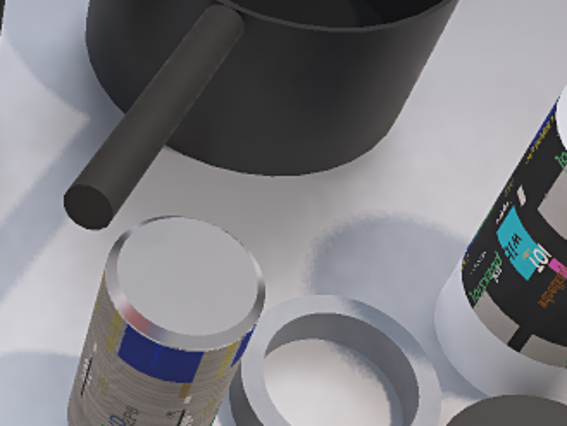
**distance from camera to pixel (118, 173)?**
55.3 centimeters

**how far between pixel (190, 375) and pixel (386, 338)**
16.1 centimeters

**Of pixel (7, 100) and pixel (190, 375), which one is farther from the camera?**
pixel (7, 100)

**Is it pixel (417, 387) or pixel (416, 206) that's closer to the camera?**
pixel (417, 387)

